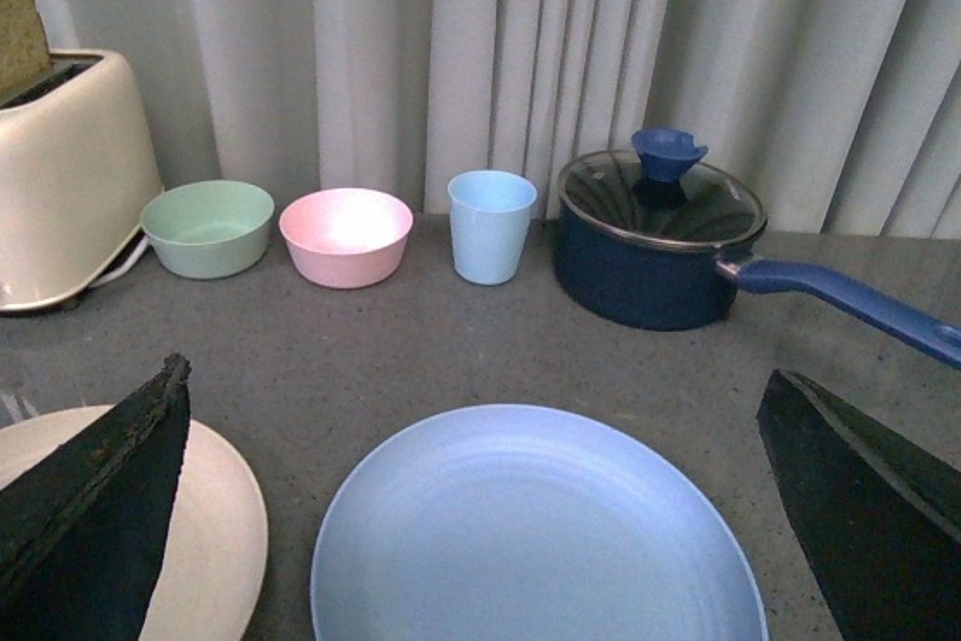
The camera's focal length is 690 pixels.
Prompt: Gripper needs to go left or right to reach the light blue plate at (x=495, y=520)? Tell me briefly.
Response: I'd say right.

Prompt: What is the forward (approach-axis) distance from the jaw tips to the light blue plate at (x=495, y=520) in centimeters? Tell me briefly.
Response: Still 18.3 centimeters.

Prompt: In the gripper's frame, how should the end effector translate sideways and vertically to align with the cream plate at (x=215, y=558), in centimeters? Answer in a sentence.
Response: It's 11.3 centimeters to the left and 25.8 centimeters down in the gripper's frame.

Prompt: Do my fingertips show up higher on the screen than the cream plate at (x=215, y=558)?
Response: Yes.

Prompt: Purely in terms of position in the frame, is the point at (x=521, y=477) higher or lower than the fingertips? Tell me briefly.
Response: The point at (x=521, y=477) is lower in the frame.

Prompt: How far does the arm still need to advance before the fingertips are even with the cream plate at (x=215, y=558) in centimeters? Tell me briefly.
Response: 14.9 centimeters more.

